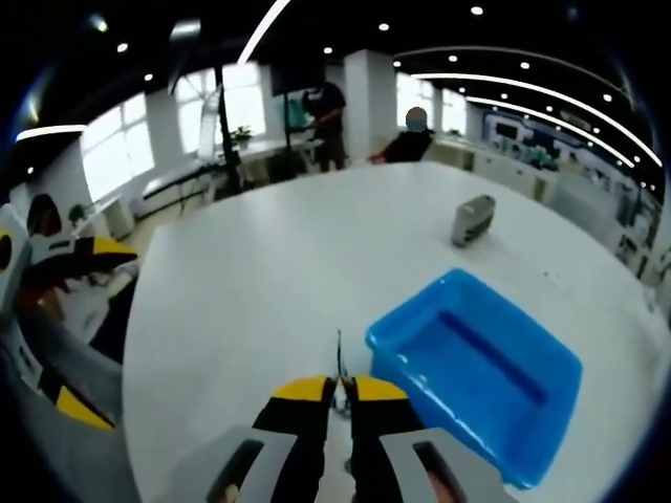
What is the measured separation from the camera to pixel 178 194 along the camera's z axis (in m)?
2.97

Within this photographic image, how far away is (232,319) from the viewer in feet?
0.74

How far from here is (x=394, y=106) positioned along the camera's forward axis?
3193 mm

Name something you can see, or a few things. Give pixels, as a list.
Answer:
- tweezers (338,362)

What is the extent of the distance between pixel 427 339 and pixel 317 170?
2355 millimetres

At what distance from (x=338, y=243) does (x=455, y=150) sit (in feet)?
11.14

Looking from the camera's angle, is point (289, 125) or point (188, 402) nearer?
point (188, 402)

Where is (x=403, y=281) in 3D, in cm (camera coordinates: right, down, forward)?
(8.1, 1.8, 26.7)

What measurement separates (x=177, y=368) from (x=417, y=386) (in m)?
0.22

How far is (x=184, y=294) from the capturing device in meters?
0.26

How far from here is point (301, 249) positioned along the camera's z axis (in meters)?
0.33

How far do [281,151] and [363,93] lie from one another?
7.743 feet

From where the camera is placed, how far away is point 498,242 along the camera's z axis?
334 millimetres

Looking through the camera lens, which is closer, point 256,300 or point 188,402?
point 188,402

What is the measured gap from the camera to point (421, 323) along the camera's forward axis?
0.19m

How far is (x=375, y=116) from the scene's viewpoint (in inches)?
123.52

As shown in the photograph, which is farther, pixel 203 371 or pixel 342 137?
pixel 342 137

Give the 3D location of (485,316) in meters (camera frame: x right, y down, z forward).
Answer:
(0.140, 0.047, 0.173)
